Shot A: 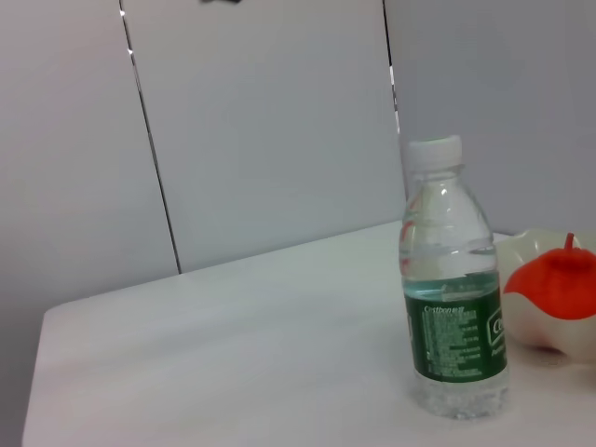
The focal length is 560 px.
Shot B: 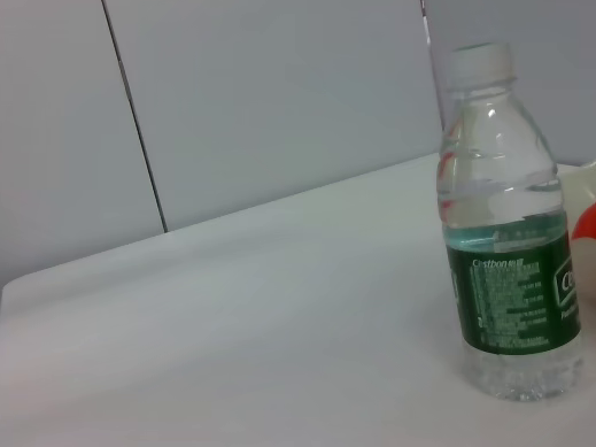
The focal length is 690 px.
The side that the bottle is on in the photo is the right.
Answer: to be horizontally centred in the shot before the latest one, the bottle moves left.
